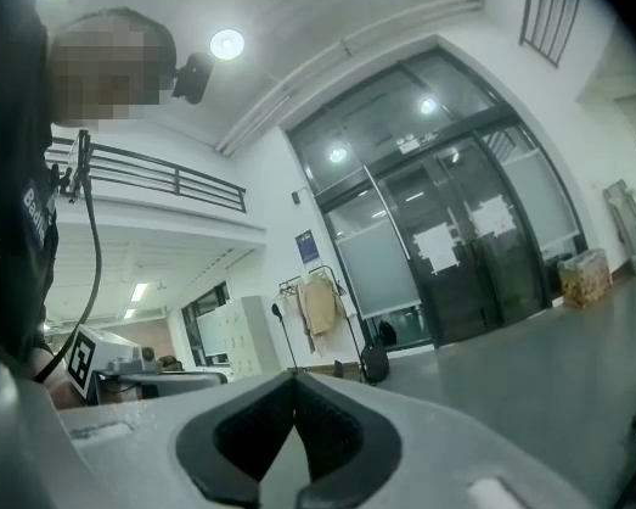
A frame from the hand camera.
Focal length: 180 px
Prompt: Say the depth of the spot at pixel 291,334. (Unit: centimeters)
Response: It's about 269.8 centimeters away.

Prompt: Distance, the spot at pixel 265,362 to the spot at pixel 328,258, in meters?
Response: It's about 1.947 meters.

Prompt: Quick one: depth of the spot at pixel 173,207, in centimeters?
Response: I'd estimate 175.6 centimeters.

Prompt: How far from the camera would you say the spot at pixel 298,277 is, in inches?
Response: The camera is 101.9 inches from the spot at pixel 298,277.

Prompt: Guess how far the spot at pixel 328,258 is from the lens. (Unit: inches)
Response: Looks like 101.1 inches.

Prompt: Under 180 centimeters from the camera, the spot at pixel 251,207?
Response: No.

